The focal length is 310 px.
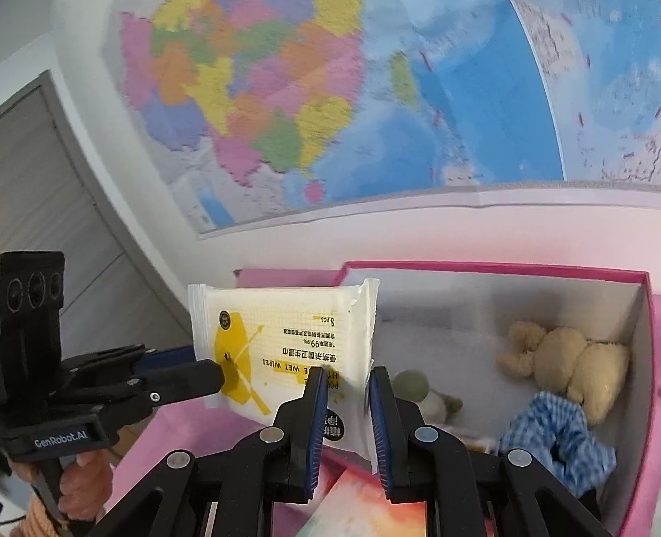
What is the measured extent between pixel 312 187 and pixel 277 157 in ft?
0.197

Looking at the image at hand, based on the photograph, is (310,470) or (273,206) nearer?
(310,470)

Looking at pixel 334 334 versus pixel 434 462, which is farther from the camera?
pixel 334 334

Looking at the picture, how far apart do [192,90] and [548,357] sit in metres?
0.537

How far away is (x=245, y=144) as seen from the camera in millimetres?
383

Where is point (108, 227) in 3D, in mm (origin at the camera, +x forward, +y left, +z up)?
(1131, 1013, 211)

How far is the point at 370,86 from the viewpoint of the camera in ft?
0.741

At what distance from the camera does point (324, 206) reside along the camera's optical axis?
37.0 centimetres

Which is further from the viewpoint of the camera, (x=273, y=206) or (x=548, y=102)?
(x=273, y=206)

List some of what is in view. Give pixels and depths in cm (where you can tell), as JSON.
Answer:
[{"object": "blue gingham scrunchie", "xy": [557, 433], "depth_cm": 13.4}, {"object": "greenish soft toy", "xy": [417, 388], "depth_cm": 19.6}, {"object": "pink box", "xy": [644, 356]}, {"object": "tan plush bear", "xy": [567, 361], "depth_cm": 17.1}]

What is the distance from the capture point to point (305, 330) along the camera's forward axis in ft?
0.443

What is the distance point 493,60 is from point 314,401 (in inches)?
8.96

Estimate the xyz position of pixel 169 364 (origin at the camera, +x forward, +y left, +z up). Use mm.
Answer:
(167, 102, -58)

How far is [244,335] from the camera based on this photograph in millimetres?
154

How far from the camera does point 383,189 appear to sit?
29.6 centimetres

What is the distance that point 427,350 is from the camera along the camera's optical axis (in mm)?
294

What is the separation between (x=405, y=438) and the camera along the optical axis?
73 millimetres

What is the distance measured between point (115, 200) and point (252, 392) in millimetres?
1432
